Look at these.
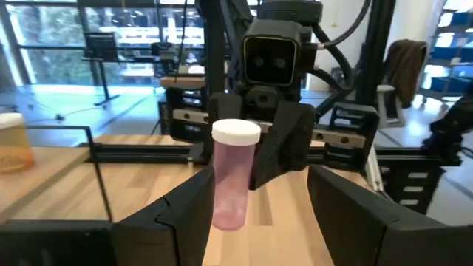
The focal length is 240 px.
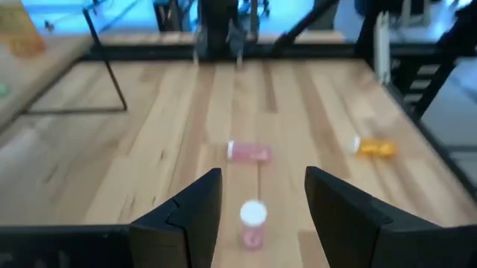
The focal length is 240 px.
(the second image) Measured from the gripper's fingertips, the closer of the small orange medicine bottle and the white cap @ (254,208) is the white cap.
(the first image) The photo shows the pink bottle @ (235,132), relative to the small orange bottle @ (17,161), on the right.
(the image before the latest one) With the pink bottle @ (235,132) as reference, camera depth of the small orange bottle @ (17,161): farther.
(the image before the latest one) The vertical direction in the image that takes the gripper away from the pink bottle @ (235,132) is down.
